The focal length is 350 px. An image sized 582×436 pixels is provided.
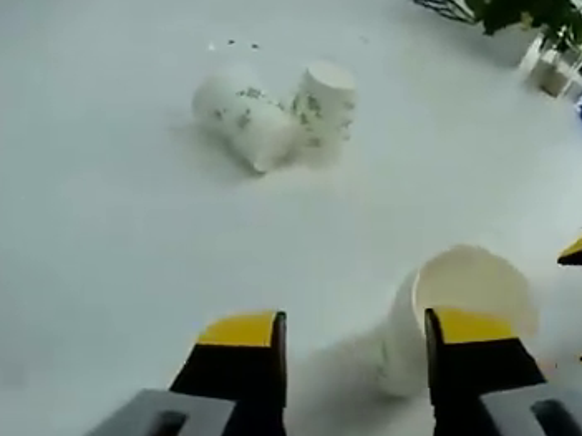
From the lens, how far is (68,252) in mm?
237

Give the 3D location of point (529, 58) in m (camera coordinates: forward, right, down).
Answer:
(0.681, 0.615, -0.395)

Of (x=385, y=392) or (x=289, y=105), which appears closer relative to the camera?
(x=385, y=392)

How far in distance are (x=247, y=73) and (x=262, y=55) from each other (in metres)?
0.166

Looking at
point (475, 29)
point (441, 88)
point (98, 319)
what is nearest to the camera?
point (98, 319)

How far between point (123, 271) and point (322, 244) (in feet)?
0.522

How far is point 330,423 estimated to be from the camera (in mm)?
203

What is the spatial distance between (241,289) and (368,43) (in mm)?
465

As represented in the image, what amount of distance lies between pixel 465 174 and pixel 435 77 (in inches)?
8.85

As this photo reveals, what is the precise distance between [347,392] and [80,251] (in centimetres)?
21.9

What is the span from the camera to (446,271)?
6.29 inches

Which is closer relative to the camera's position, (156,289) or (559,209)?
(156,289)

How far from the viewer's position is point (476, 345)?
0.081 m

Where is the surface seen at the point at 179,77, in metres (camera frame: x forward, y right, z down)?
(0.381, -0.139, -0.160)

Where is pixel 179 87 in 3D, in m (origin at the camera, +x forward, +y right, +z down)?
(0.369, -0.133, -0.143)

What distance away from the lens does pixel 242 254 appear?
0.880ft

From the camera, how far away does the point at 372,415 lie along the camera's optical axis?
208 mm

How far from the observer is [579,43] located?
0.462m

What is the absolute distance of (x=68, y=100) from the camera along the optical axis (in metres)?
0.326

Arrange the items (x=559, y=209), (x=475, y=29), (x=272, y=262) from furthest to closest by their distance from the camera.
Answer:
(x=475, y=29)
(x=559, y=209)
(x=272, y=262)

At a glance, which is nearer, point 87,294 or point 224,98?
point 87,294

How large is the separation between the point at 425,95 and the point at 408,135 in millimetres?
111

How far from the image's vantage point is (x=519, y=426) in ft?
0.158
